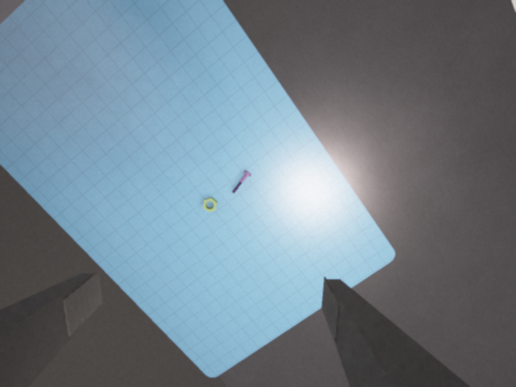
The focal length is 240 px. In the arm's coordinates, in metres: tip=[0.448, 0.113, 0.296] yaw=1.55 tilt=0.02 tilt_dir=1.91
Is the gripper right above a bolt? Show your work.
Bolt: at (242, 181)
Where the gripper would land: (242, 184)
Error right in the picture ~ 0.001 m
Error up in the picture ~ 0.007 m
Picture right, in the arm's axes = (cos(yaw), sin(yaw)) = (cos(1.55), sin(1.55)) = (0.021, 1.000)
Picture up, in the arm's axes = (-sin(yaw), cos(yaw)) = (-1.000, 0.021)
Move = error right * picture right + error up * picture up = 0.001 * (0.021, 1.000) + 0.007 * (-1.000, 0.021) = (-0.007, 0.001) m
New position = tip + move = (0.448, 0.113) + (-0.007, 0.001) = (0.441, 0.114) m
Length of the move = sqrt((-0.007)**2 + 0.001**2) = 0.007 m
Lined up (within 0.02 m)? 0.007 < 0.02, so yes
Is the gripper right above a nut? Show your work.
Nut: at (208, 208)
Where the gripper would land: (242, 184)
Error right in the picture ~ -0.050 m
Error up in the picture ~ -0.036 m
Picture right, in the arm's axes = (cos(yaw), sin(yaw)) = (cos(1.55), sin(1.55)) = (0.021, 1.000)
Picture up, in the arm's axes = (-sin(yaw), cos(yaw)) = (-1.000, 0.021)
Move = error right * picture right + error up * picture up = -0.050 * (0.021, 1.000) + (-0.036) * (-1.000, 0.021) = (0.035, -0.051) m
New position = tip + move = (0.448, 0.113) + (0.035, -0.051) = (0.483, 0.062) m
Length of the move = sqrt(0.035**2 + (-0.051)**2) = 0.062 m
Lined up (within 0.02 m)? 0.062 >= 0.02, so no
